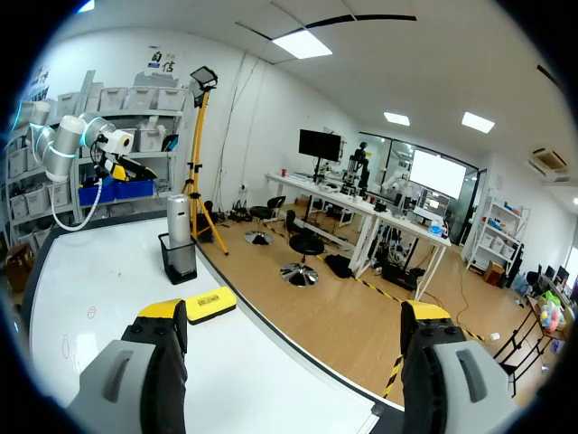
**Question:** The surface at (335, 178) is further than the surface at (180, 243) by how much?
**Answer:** 3.03 metres

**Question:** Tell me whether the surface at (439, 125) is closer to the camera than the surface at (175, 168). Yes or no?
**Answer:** no

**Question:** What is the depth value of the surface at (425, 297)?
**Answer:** 1.73 metres

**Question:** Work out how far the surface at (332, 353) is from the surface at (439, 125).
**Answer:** 4.58 metres

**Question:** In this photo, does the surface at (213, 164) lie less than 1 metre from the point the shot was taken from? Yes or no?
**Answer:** no

